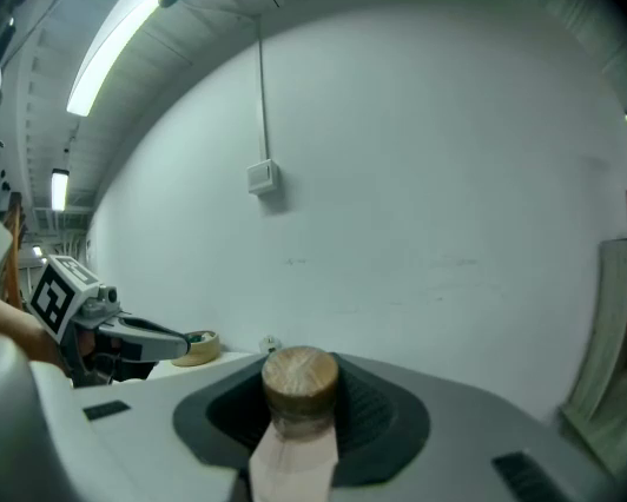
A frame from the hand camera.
Where along the depth axis is the small bottle at [301, 392], counting from the camera? about 6.5 centimetres
What is the depth value of the point at [450, 290]? about 37.6 centimetres
Is the point at [434, 382] or the point at [186, 160] the nearer one? the point at [434, 382]
Which is farther away in this picture, the point at [348, 233] or the point at [178, 232]? the point at [178, 232]
Estimate depth: the point at [256, 372]. about 7.5 centimetres
Depth of the point at [429, 224] from the viewer? about 39.5 centimetres
